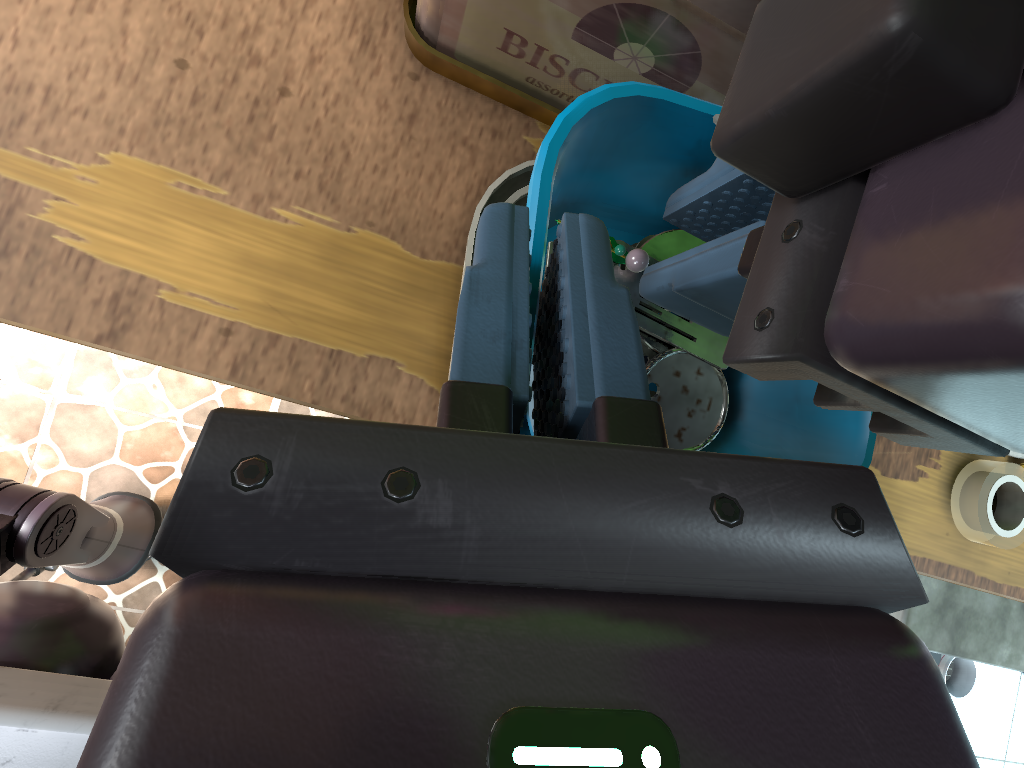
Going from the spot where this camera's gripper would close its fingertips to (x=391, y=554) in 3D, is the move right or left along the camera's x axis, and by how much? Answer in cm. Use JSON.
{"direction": "left", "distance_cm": 1.9}

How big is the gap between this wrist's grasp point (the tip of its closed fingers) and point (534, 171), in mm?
26

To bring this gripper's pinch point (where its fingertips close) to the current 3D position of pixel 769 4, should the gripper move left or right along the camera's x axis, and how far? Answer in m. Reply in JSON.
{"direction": "right", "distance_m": 0.040}

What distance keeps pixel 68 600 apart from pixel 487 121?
0.467 meters

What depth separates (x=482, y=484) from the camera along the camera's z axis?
0.213 feet

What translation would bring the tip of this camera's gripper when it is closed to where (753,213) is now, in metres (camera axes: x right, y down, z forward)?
(0.065, -0.021, 0.018)

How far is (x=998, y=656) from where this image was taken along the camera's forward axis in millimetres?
862

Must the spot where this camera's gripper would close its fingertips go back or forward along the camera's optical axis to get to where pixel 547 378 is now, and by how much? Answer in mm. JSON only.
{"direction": "back", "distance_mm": 19}

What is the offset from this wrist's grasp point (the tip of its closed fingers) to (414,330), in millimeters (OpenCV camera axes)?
(-41, 9, 57)

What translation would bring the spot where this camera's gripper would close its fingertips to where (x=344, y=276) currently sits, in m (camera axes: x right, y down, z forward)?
(-0.064, -0.009, 0.051)

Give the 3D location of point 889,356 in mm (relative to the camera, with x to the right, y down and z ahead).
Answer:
(53, -4, 70)

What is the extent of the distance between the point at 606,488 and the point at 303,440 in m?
0.040

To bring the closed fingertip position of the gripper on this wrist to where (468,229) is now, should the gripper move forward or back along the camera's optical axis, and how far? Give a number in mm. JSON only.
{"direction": "forward", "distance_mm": 63}

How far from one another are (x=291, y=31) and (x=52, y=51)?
0.233 feet

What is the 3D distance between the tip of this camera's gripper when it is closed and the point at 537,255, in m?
0.005

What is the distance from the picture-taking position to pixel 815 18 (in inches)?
2.86

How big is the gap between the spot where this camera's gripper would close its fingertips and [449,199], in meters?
0.079

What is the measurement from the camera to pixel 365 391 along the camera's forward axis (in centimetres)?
18.1

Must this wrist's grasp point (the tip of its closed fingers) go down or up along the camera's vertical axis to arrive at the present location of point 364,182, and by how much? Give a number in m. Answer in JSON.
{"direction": "up", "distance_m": 0.044}

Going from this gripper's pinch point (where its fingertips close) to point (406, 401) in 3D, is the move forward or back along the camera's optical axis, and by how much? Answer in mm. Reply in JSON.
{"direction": "forward", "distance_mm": 56}
